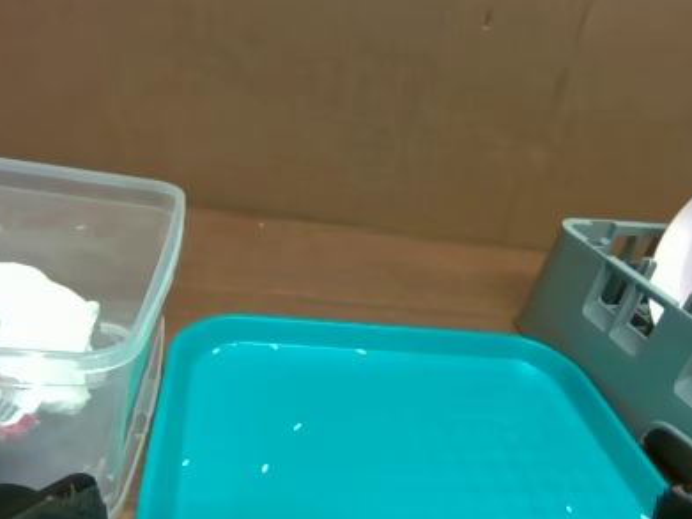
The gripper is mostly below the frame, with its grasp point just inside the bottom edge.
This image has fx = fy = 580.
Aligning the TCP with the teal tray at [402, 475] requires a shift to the right.
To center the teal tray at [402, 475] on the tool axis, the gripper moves 0.012 m to the right and 0.161 m down.
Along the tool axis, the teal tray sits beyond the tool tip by 0.181 m.
